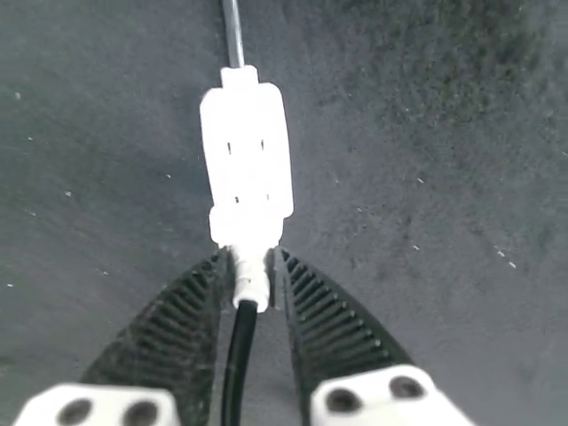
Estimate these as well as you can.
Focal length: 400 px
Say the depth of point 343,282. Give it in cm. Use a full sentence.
Point 343,282 is at a depth of 20.3 centimetres.
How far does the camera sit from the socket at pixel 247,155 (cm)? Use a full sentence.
Measured from the camera, the socket at pixel 247,155 is 14.3 centimetres away.
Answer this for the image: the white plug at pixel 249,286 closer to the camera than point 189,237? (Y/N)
Y
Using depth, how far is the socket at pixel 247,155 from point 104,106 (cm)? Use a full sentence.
Measured in 3D, the distance from the socket at pixel 247,155 to point 104,106 is 5.6 centimetres.
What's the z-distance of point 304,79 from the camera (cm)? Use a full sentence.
Measured from the camera, point 304,79 is 14.9 centimetres away.
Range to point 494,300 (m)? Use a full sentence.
Measured from the camera, point 494,300 is 0.218 metres away.
